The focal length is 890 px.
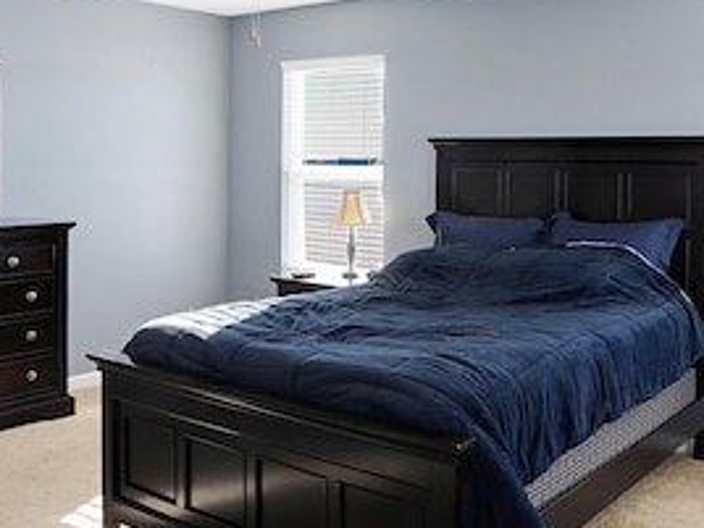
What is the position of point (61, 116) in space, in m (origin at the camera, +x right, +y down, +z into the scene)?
(-1.74, -0.91, 5.54)

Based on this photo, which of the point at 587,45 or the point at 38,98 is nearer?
the point at 587,45

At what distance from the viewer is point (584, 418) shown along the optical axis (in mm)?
2995

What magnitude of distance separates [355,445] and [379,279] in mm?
1853

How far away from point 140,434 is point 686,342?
2.35m

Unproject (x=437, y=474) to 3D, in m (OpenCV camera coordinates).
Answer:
(0.24, 0.57, 2.48)

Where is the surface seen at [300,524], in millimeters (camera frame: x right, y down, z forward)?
(-145, 797, 2898)

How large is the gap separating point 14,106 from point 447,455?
388 cm

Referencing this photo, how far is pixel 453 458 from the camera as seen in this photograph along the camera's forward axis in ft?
7.98

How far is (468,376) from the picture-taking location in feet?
8.70

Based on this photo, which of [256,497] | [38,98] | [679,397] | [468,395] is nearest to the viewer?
[468,395]

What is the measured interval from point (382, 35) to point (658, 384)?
9.61ft

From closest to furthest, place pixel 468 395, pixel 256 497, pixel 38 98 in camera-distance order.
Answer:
pixel 468 395
pixel 256 497
pixel 38 98

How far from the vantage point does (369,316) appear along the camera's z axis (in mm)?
3636

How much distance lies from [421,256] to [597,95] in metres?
1.26

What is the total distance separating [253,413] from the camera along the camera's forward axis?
2976mm

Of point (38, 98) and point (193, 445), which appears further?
point (38, 98)

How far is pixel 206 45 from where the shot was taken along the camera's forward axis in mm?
6286

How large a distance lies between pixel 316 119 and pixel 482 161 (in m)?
1.53

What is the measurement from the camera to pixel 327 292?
4264mm

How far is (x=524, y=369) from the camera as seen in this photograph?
2.82 metres

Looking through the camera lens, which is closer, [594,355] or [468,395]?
[468,395]

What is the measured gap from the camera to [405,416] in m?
2.55
